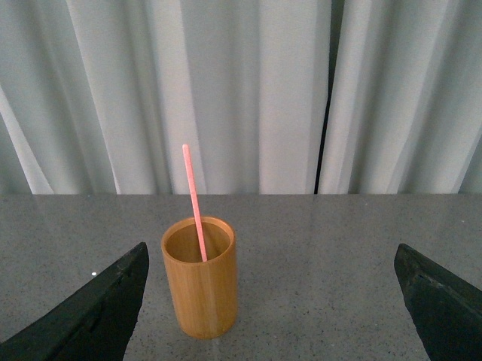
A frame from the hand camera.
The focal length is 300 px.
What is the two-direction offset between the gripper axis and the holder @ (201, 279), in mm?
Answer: left 50 mm; down 169 mm
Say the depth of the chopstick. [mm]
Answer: 355 mm
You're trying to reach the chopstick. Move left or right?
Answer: left
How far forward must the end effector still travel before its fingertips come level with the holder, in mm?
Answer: 141 mm
